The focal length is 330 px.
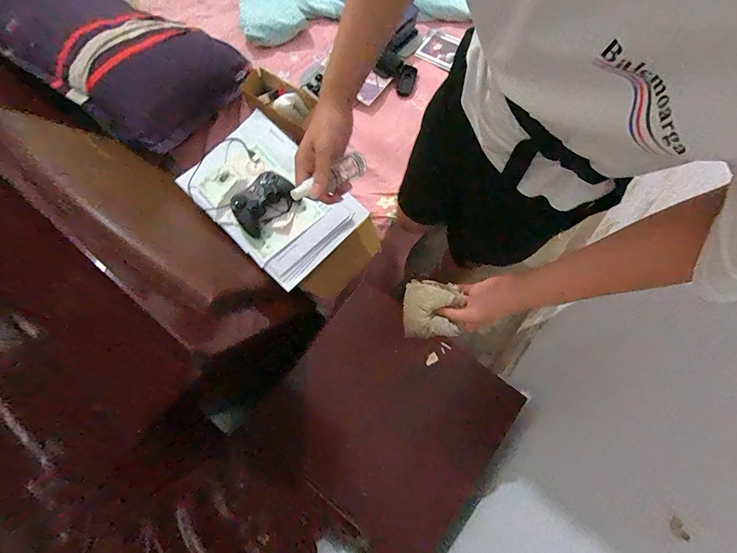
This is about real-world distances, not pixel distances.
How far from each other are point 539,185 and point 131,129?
0.984 meters

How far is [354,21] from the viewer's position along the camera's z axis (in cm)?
40.1

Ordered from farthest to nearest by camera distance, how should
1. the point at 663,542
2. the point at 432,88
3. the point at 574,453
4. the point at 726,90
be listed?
the point at 432,88 > the point at 574,453 > the point at 663,542 > the point at 726,90

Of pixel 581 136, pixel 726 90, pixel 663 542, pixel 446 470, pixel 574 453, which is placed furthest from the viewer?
pixel 446 470

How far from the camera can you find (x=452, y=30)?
3.587ft

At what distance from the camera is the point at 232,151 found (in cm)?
78.3

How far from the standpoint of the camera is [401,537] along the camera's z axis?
69.4 cm

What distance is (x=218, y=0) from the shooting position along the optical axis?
1.206 meters

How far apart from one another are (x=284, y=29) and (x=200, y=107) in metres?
0.391

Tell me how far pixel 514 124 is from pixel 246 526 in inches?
32.76

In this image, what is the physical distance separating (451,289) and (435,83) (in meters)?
0.841

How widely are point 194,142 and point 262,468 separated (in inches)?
35.71

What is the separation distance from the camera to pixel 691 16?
0.175 meters

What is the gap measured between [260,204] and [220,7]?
989mm

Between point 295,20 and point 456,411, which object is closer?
point 456,411

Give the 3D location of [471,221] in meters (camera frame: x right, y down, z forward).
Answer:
(0.236, -0.125, 0.753)

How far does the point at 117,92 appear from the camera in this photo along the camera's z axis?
821 mm

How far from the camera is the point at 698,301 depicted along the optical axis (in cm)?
59.1

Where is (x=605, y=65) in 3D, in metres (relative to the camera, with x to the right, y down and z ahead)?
(0.168, -0.150, 0.232)

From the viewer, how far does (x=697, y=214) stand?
0.351 meters

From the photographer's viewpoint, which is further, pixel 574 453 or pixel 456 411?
pixel 456 411

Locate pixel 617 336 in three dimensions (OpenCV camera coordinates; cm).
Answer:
(52.9, 12.8, 69.8)

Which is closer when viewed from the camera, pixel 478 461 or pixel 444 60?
pixel 478 461
